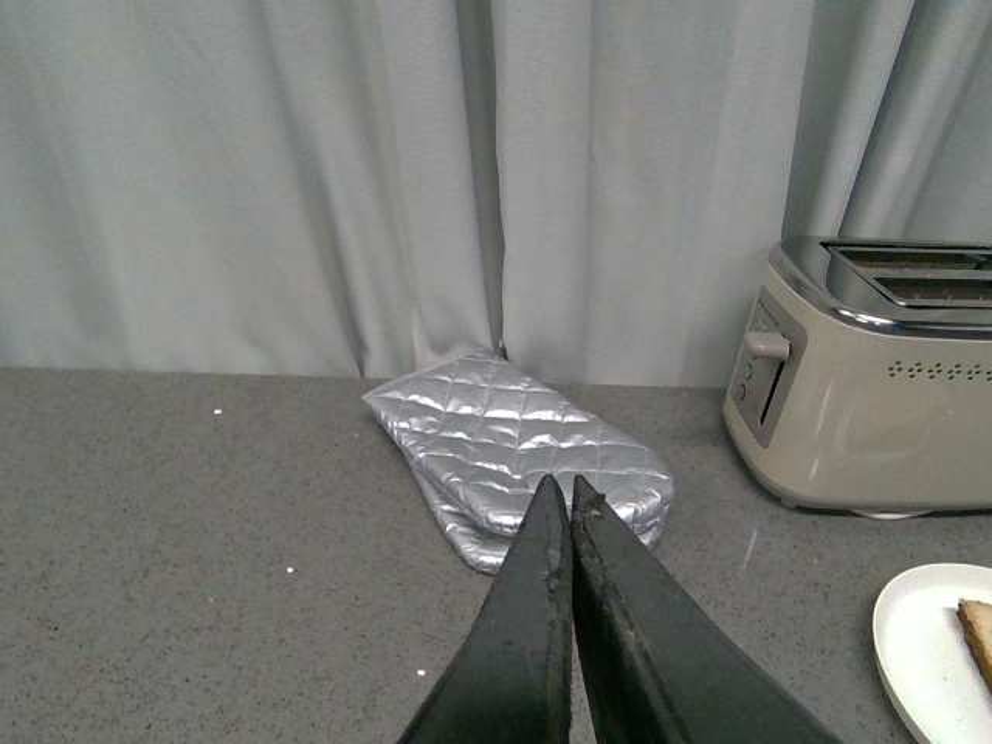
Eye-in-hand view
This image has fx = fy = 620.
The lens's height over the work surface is 35.6 cm.
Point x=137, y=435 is 0.0 cm above the work surface.
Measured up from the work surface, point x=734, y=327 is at 8.2 cm.
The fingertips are 28.7 cm off the work surface.
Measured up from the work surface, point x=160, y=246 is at 14.3 cm.
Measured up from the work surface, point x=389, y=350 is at 2.7 cm.
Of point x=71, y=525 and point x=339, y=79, point x=71, y=525 is lower.
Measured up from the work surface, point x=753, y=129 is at 26.9 cm.
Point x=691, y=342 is 6.0 cm above the work surface.
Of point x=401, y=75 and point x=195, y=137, point x=195, y=137 is lower.
